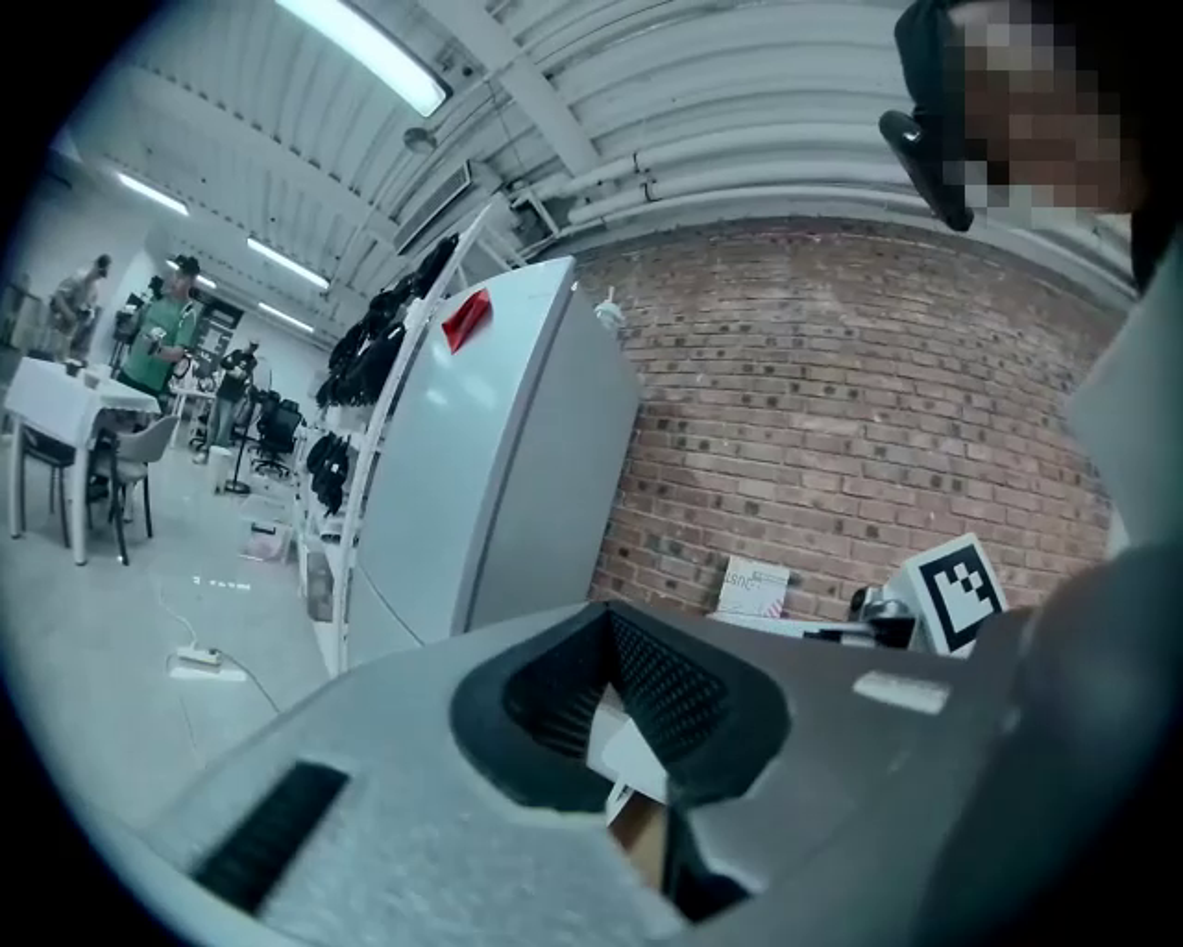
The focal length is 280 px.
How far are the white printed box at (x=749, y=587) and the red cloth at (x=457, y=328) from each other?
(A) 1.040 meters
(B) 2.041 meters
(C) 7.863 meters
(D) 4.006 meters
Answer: A
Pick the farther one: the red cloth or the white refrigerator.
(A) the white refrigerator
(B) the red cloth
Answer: B
